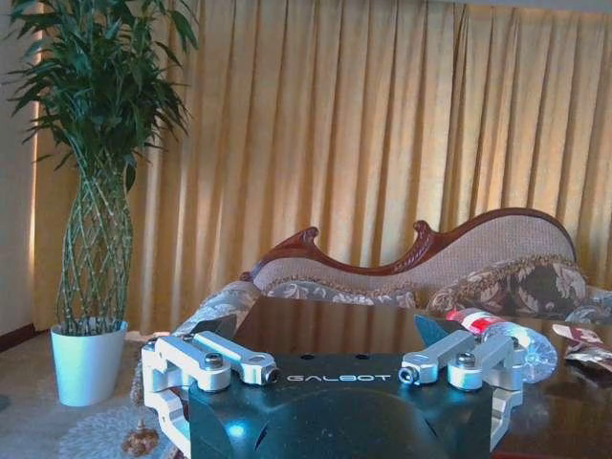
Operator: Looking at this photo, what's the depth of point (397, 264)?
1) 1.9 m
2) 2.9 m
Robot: 1) 1.9 m
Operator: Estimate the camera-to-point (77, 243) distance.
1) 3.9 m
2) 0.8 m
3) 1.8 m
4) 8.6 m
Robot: 3) 1.8 m
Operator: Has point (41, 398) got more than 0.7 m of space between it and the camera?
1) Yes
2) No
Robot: 1) Yes
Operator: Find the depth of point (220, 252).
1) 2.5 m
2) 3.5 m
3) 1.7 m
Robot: 1) 2.5 m
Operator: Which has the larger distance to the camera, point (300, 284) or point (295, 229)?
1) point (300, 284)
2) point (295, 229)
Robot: 2) point (295, 229)
